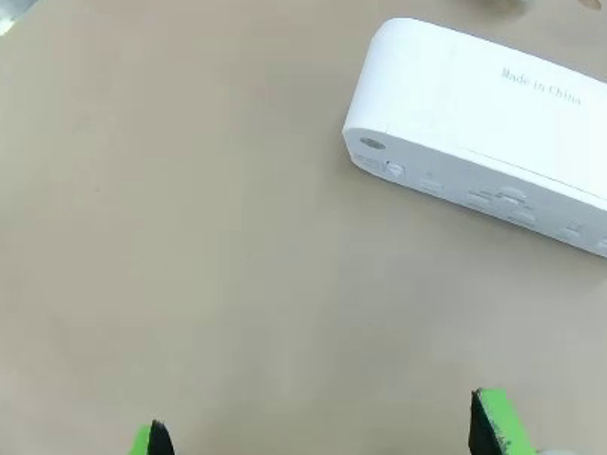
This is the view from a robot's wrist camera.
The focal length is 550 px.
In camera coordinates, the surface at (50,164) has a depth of 28 centimetres.
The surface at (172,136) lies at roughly 27 centimetres from the camera.
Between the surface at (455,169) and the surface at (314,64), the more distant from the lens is the surface at (314,64).
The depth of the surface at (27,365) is 26 centimetres.
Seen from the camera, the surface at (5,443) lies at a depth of 26 centimetres.
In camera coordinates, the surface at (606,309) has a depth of 22 centimetres.
